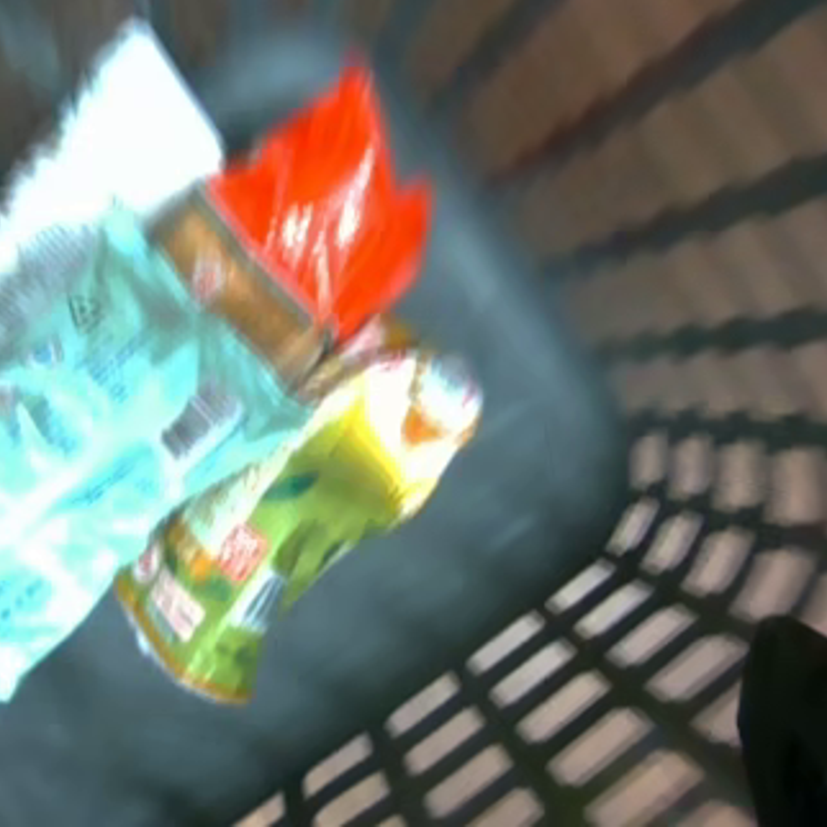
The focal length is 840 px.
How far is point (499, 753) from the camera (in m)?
0.250
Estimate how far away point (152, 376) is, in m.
0.247
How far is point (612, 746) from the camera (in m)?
0.226
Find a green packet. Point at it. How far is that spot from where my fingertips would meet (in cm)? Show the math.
Where the fingertips would meet: at (293, 663), depth ≈ 9.5 cm
Green packet: at (242, 548), depth ≈ 25.5 cm
Forward = object depth - fingertip depth = 25.5 - 9.5 = 16.0 cm
Right of the fingertips ≈ -1.7 cm
Down from the fingertips ≈ 2.1 cm
Total distance = √(forward² + right² + down²) = √(16.0² + (-1.7)² + 2.1²) = 16.2 cm
